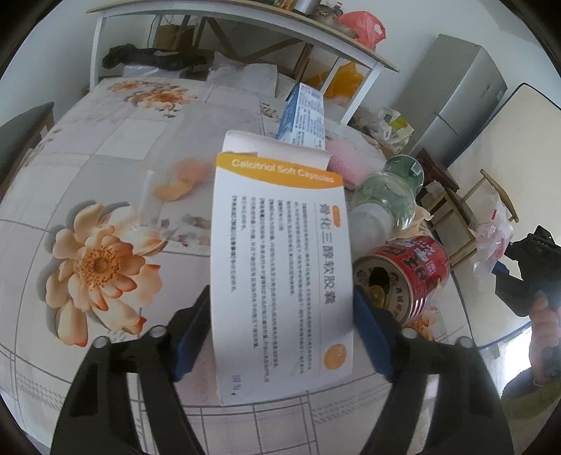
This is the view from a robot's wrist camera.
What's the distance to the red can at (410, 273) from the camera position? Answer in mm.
110 mm.
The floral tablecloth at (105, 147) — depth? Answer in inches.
Roughly 6.1 in.
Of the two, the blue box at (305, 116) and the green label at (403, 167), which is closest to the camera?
Pretty sure it's the blue box.
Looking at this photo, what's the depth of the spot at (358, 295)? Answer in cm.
Approximately 10.1 cm.
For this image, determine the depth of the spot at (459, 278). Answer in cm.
Maybe 112.5 cm.
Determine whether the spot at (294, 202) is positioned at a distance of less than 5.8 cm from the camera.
no
